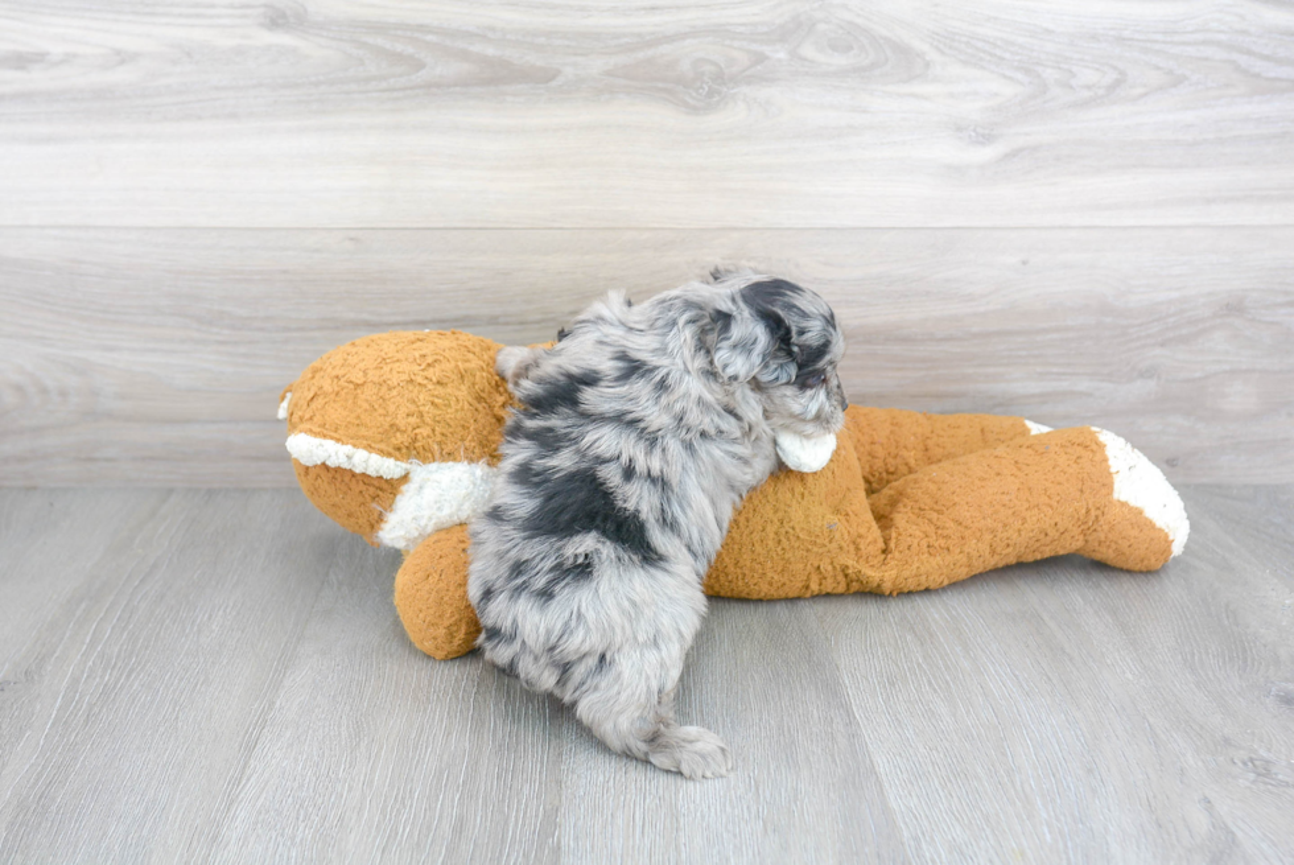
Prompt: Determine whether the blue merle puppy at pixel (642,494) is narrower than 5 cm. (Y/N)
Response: N

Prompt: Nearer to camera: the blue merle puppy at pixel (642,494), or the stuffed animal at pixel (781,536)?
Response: The blue merle puppy is nearer.

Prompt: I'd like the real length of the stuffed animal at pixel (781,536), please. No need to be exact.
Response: Around 55 cm, longest side.

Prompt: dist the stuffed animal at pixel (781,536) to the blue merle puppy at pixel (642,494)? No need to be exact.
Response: It comes to 13 cm.

